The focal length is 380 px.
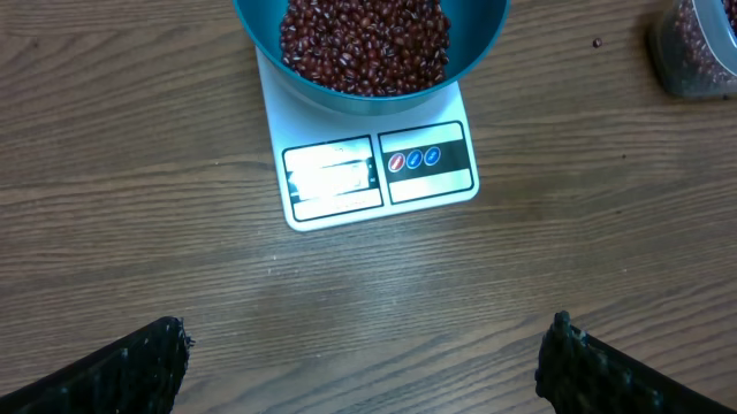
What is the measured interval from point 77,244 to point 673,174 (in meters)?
0.49

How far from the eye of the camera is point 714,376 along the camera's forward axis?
0.30 meters

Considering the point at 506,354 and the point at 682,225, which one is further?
the point at 682,225

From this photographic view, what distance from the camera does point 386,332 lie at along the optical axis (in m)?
0.28

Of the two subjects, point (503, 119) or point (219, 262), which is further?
point (503, 119)

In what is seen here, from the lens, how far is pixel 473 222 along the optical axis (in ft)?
1.00

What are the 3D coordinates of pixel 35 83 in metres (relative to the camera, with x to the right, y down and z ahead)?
(-0.264, -0.099, 0.293)

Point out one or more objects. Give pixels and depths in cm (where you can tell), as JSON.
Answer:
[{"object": "display", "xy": [331, 178], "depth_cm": 28.3}, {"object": "clear tub", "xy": [691, 46]}, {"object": "white scale", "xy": [381, 173], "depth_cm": 28.8}]

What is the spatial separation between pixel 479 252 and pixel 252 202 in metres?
0.18

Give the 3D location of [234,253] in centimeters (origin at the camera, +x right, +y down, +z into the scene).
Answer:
(-10.3, 3.5, 28.5)

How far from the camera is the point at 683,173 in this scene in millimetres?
331

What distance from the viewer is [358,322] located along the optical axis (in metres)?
0.28

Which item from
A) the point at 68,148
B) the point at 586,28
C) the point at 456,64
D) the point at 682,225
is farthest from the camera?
the point at 586,28

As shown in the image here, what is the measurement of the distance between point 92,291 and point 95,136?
0.393 feet

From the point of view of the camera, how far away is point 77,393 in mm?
61

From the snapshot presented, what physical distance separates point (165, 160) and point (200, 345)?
0.14 m

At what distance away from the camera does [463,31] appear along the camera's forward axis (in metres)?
0.27

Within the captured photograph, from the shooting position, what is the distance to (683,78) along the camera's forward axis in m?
0.32
